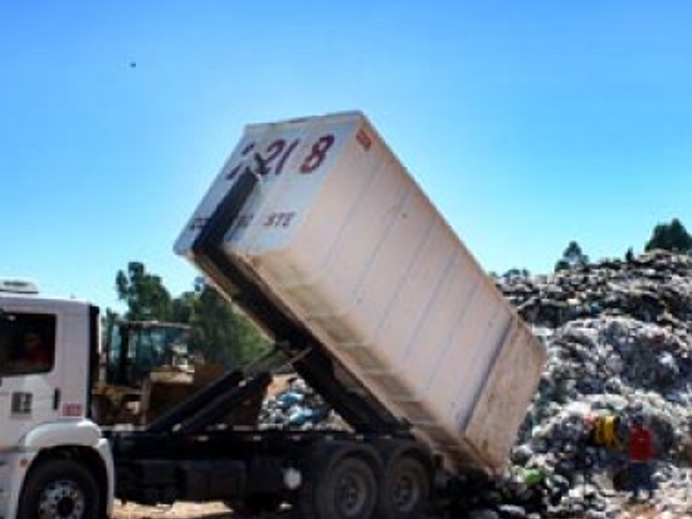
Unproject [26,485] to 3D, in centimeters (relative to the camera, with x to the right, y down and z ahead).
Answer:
(-259, 183, 897)

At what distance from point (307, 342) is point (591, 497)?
392 centimetres

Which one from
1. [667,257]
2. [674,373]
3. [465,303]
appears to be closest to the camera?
[465,303]

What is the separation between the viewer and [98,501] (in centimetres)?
943

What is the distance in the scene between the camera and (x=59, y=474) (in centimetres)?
917

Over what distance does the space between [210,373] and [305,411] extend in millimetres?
1604

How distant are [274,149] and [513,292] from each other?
1291cm

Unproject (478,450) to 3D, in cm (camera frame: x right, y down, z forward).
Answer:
(141, 204, 1157)

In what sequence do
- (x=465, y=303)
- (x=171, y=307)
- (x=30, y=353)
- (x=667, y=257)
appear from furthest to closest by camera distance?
(x=171, y=307) → (x=667, y=257) → (x=465, y=303) → (x=30, y=353)

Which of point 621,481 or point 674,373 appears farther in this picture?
point 674,373

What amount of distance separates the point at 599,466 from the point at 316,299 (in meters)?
5.12

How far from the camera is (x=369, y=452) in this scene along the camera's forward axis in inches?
436

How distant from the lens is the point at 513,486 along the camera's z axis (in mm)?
12150

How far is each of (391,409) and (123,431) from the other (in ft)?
9.26

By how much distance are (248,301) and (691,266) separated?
1846 cm

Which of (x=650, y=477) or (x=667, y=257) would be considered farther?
(x=667, y=257)

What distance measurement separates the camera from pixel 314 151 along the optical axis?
10.0 meters

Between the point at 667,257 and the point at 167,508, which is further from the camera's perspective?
the point at 667,257

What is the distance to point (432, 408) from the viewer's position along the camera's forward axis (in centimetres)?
1111

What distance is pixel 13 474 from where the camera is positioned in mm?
8842

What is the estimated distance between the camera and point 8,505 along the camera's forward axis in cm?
883

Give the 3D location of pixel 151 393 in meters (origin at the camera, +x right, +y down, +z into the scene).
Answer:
(-2.79, 1.93, 15.80)

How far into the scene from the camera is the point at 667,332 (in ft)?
57.4
